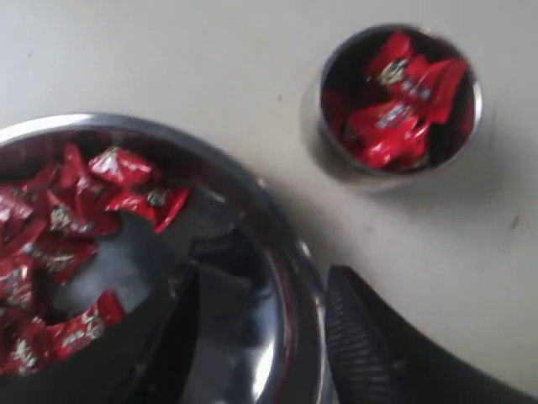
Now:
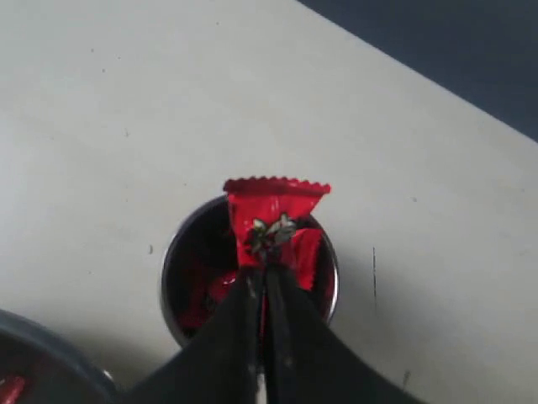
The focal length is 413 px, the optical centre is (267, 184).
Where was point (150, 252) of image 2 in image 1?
[280, 100]
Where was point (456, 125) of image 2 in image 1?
out of view
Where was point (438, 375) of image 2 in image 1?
out of view
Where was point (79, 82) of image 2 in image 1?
out of view
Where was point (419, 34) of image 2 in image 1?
out of view
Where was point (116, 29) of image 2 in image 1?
out of view
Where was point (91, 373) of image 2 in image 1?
[249, 180]
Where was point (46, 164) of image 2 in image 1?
[189, 13]
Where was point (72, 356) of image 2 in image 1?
[234, 166]
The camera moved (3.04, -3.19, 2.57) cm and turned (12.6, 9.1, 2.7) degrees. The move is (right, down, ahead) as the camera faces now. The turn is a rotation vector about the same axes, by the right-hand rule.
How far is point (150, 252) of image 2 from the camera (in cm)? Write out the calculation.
Match in image 1: (280, 100)
Lens distortion: small
With the camera's turn undone = (280, 100) rotated by (-12.6, -9.1, -2.7) degrees = (212, 193)
Parallax in x = 212 - 150 = 62 px
Pixels from centre = 212 - 267 = -55 px
Depth = (focal length * move right - pixels from centre * move ahead) / parallax = (413 * 3.04 - (-55) * 2.57) / 62 = (1255.52 - (-141.35)) / 62 = 1396.87 / 62 = 22.5 cm
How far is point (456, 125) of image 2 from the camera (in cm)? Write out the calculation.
Match in image 1: out of view, so can't triangulate
Estimated depth ≈ 27.0 cm
